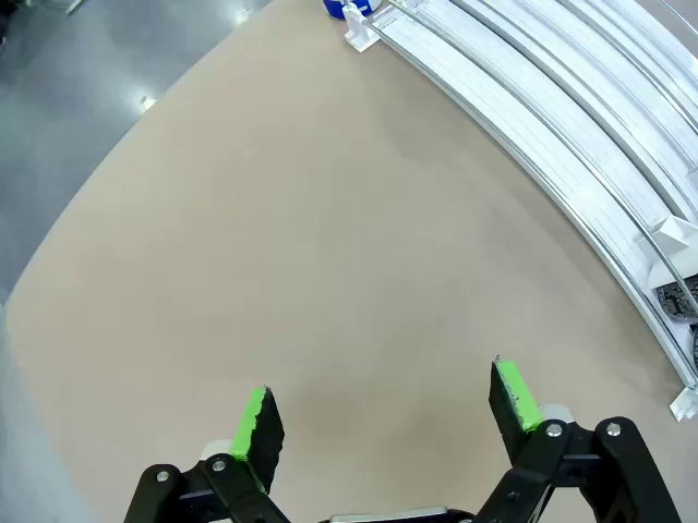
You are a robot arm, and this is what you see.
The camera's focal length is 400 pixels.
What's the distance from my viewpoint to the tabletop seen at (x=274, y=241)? Looks like 0.264 meters.
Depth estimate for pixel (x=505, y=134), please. That's 0.235 meters.
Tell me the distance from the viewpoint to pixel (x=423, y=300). 0.240 meters or so.
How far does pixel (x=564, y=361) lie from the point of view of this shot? Close to 0.218 meters.
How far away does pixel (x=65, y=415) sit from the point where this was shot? Looks like 0.292 meters.
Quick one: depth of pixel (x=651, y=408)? It's roughly 0.199 meters from the lens.
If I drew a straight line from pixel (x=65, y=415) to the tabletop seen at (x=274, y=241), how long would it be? Close to 0.277 meters.
